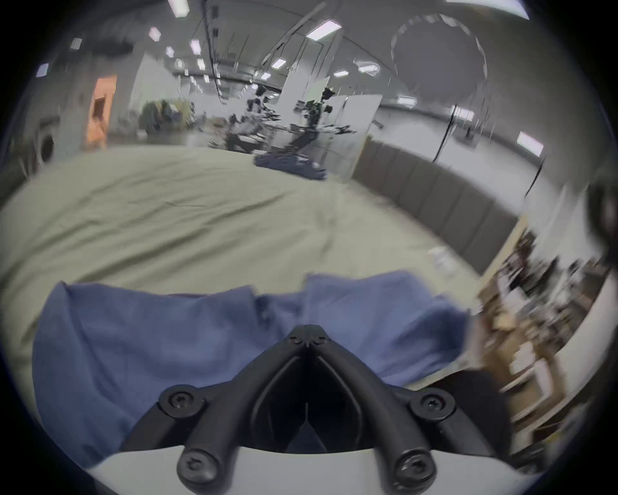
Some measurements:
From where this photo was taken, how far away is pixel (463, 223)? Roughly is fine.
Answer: 67 centimetres
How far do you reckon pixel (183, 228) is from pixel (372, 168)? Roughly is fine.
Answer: 122 centimetres
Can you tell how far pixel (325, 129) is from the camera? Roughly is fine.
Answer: 224 centimetres
